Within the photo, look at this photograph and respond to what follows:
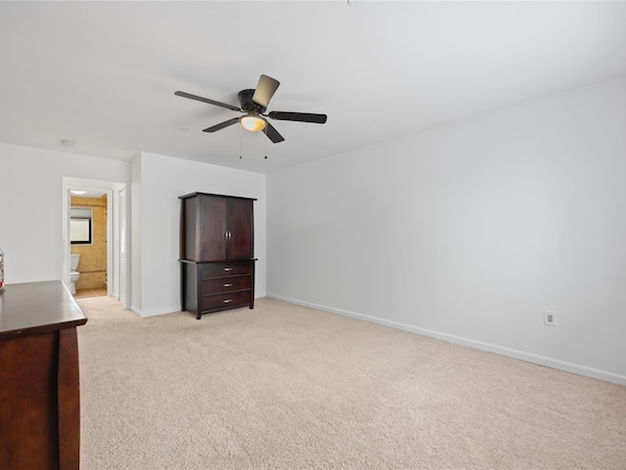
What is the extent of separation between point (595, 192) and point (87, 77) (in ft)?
13.5

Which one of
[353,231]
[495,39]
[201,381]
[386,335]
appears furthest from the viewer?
[353,231]

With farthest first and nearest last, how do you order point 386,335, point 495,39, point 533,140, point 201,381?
point 386,335 → point 533,140 → point 201,381 → point 495,39

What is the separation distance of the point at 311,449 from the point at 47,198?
4.70 m

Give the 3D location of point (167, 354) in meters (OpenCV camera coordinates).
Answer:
(-1.40, 1.15, 3.01)

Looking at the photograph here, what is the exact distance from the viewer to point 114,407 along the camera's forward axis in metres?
2.08

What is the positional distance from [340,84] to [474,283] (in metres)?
2.35

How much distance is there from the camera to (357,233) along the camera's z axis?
4428mm

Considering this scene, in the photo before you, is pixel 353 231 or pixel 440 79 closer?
pixel 440 79

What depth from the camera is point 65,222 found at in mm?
4576

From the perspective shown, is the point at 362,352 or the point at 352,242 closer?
the point at 362,352

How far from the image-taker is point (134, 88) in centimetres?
258

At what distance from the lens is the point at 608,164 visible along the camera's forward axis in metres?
2.59

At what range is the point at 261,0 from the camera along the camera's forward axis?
66.0 inches

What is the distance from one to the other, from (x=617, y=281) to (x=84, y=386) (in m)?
4.17

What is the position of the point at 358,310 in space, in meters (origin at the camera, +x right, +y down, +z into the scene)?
(0.62, 1.05, 4.42)

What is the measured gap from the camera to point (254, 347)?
10.6 ft

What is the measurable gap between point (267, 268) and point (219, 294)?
143cm

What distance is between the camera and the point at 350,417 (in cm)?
201

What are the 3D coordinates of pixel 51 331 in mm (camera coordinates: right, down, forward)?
(-874, 323, 1036)

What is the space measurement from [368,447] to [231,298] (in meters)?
3.37

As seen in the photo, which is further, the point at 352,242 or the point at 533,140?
the point at 352,242

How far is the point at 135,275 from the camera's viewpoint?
465cm
